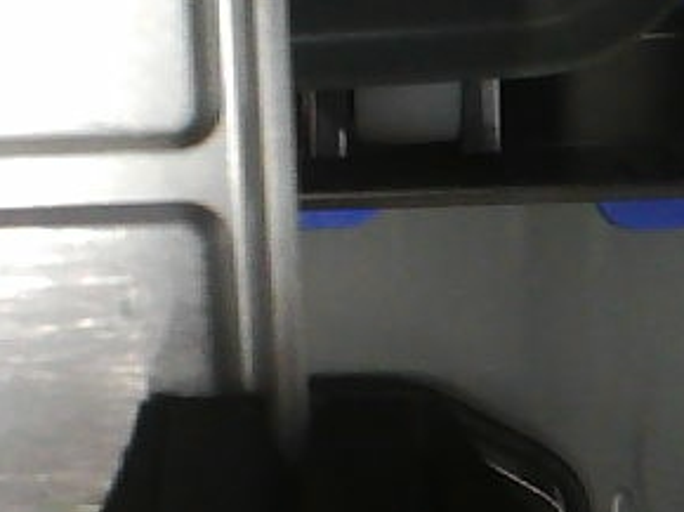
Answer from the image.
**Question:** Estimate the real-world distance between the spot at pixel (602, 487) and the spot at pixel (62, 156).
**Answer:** 33.5 inches

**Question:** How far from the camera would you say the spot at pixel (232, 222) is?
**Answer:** 4.9 inches

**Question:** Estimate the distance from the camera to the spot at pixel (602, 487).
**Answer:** 36.3 inches

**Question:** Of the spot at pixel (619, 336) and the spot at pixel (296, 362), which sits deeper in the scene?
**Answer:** the spot at pixel (619, 336)

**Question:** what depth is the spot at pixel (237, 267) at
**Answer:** 4.9 inches

